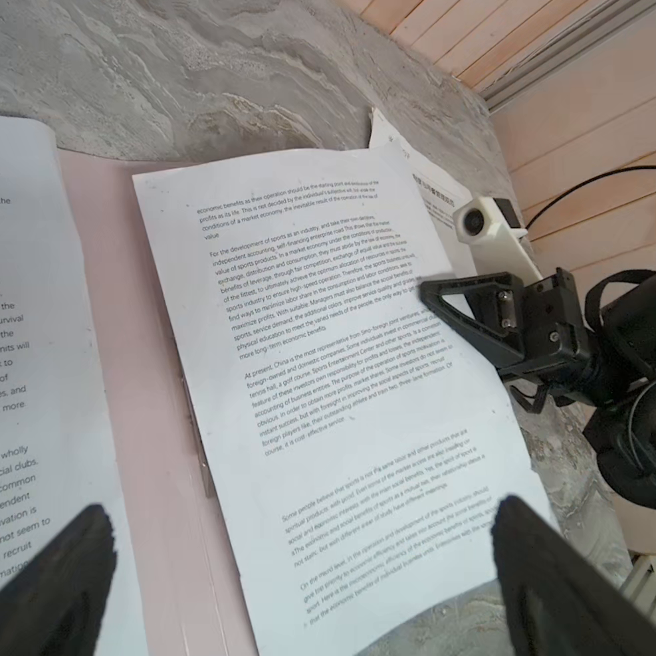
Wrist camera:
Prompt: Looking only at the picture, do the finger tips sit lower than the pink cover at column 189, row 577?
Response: no

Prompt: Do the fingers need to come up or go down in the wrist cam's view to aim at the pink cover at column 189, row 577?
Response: down

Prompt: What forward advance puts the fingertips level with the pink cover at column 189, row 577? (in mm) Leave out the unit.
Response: 83

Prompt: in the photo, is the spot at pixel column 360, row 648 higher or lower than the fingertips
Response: lower

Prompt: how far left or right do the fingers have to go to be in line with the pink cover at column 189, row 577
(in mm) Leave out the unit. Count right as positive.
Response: -58

